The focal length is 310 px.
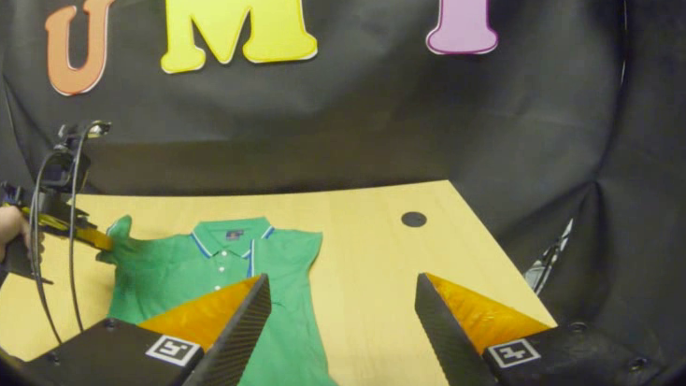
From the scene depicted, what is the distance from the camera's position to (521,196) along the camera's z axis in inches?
27.56

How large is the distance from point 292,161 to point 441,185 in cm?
36.7

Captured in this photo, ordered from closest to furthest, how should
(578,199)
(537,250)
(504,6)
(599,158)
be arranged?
(504,6) < (599,158) < (578,199) < (537,250)

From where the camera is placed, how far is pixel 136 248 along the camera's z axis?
1.760 feet

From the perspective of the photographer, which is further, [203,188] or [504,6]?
[203,188]

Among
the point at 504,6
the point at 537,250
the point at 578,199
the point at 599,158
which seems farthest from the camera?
the point at 537,250

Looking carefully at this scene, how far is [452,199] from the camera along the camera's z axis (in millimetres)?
680

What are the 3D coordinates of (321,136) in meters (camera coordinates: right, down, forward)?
(-0.046, -0.136, 0.643)

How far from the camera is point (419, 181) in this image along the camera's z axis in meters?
0.745

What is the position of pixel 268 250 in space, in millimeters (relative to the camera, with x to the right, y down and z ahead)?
(-133, 118, 537)

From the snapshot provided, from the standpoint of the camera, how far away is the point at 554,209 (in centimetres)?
70.9

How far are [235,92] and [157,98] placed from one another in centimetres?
19.9

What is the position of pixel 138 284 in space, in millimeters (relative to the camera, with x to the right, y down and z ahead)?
(-369, 198, 445)

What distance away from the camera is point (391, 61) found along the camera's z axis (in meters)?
0.538

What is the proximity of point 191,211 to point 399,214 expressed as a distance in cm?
48.4

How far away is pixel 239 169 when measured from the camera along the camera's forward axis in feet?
2.270

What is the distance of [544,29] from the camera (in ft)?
1.530

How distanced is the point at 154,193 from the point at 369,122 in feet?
2.024

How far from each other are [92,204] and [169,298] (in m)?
0.553

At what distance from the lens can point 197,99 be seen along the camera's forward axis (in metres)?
0.578

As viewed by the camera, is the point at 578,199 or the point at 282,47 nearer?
the point at 282,47

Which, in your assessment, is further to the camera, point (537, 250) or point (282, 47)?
point (537, 250)

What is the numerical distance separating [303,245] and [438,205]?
1.032 ft
